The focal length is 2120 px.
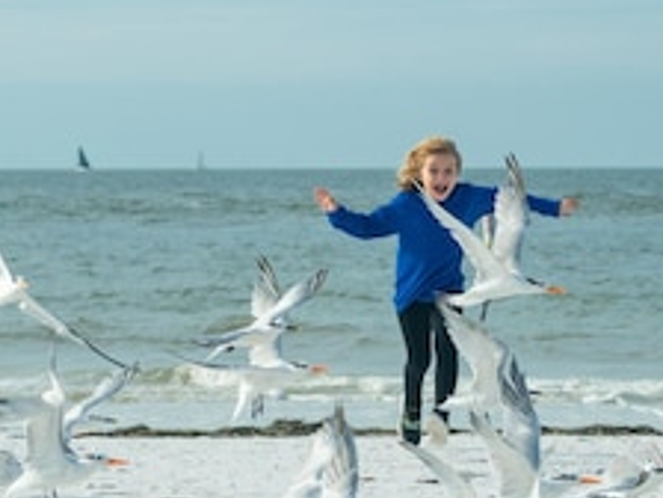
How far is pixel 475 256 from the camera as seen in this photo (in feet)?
36.0

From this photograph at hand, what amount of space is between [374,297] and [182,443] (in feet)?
44.3

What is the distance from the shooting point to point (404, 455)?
12.8 meters

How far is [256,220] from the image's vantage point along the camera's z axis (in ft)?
177

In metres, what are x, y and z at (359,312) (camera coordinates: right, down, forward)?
(0.34, 0.77, 25.53)

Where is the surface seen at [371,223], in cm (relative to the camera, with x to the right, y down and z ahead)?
(21, -13, 1120)

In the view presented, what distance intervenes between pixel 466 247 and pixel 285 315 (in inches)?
97.7

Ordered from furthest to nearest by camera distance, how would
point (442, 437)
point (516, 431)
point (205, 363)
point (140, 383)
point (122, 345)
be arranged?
point (122, 345) → point (140, 383) → point (205, 363) → point (442, 437) → point (516, 431)

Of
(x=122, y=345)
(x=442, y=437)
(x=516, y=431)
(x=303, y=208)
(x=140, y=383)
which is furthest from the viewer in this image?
(x=303, y=208)

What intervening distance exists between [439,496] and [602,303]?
15.7 m

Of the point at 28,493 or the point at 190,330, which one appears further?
the point at 190,330

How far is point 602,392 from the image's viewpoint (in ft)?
57.8

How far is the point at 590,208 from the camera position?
62278 millimetres

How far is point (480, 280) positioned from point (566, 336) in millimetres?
11801

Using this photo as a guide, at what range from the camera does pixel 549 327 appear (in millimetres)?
23646

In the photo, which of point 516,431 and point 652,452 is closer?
point 516,431

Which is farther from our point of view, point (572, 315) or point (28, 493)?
point (572, 315)

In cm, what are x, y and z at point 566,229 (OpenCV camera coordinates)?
(553, -45, 4950)

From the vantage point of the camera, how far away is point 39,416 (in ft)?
33.6

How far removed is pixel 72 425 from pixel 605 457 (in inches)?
146

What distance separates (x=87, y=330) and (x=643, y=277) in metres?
9.48

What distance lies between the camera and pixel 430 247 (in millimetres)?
11084

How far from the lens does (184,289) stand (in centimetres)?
3166
